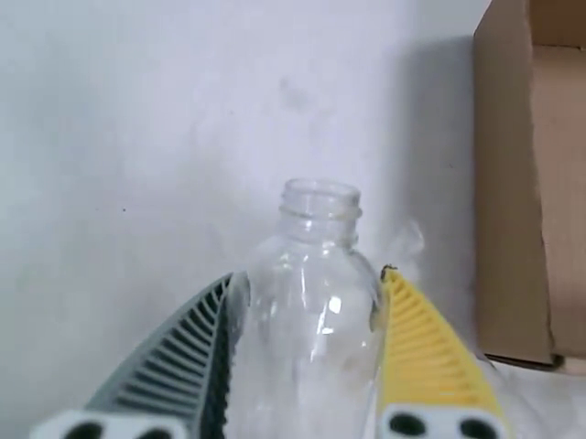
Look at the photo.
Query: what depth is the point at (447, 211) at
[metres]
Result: 0.202m
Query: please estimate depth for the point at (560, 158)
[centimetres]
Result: 20.3cm
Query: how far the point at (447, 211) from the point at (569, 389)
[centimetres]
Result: 9.0cm
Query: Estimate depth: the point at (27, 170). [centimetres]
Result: 21.5cm
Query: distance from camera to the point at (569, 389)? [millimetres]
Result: 173mm
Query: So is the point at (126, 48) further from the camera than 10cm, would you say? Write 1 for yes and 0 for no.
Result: 1
